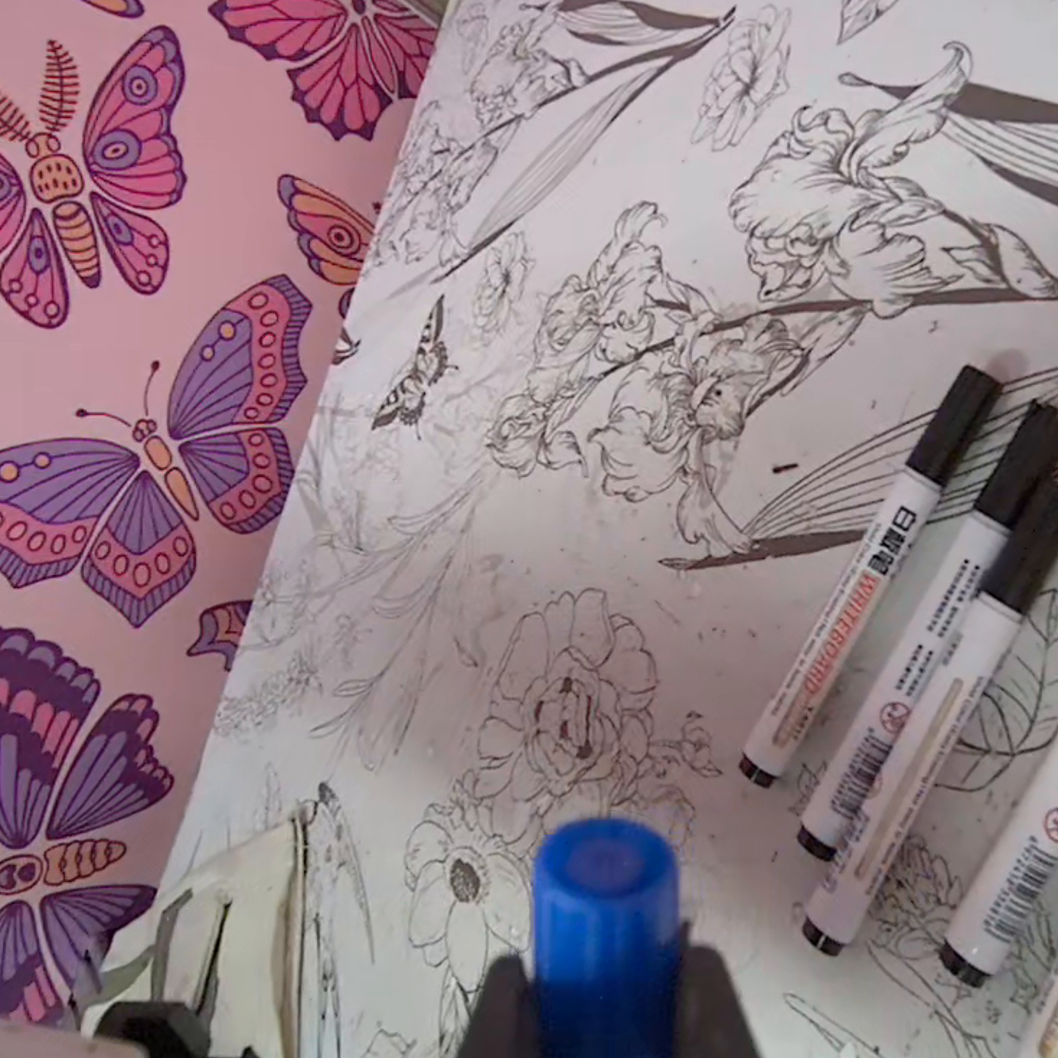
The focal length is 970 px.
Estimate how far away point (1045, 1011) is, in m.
0.224
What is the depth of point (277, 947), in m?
0.499
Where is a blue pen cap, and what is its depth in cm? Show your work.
Pixel: (608, 869)
Edges: (541, 1037), (672, 1037)
Apparent size = 672 - 541 = 131 px
Physical size: about 1.1 cm
Depth = focal length * physical size / apparent size = 970 * 1.1 / 131 = 8.1 cm
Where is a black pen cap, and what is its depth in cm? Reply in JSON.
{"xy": [1041, 437], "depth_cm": 26.9}
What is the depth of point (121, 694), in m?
0.703
